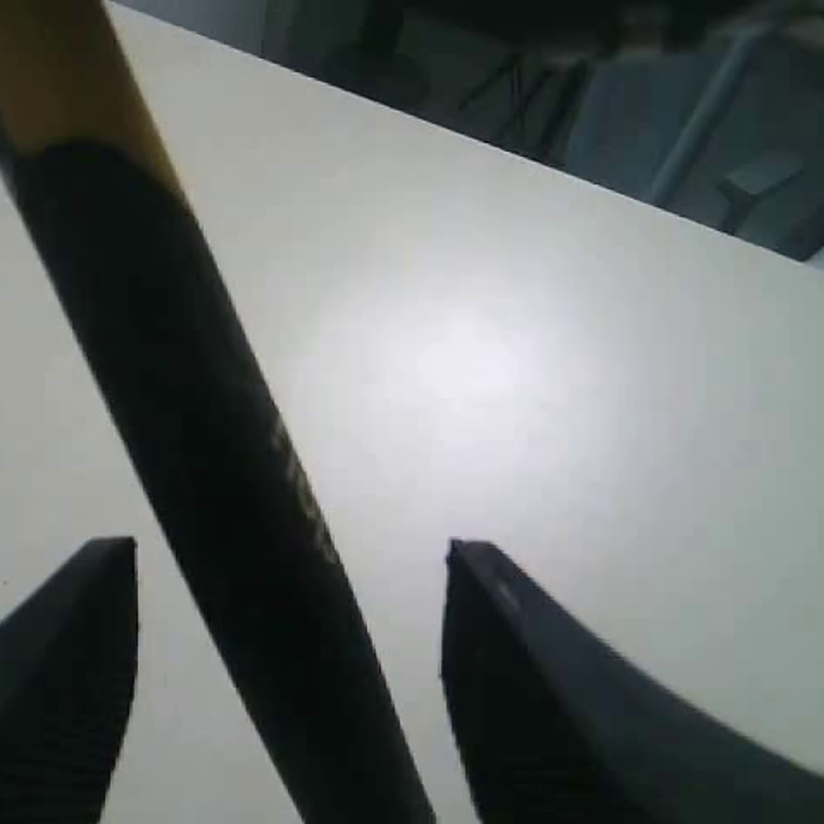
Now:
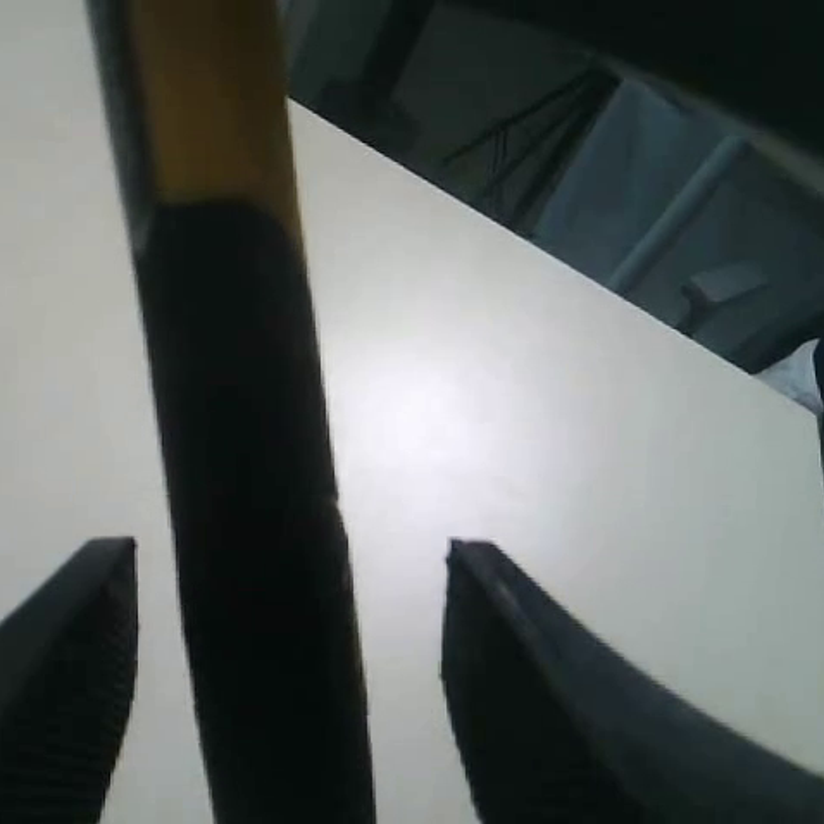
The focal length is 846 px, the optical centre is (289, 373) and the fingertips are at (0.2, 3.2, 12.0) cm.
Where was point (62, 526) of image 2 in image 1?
[103, 514]
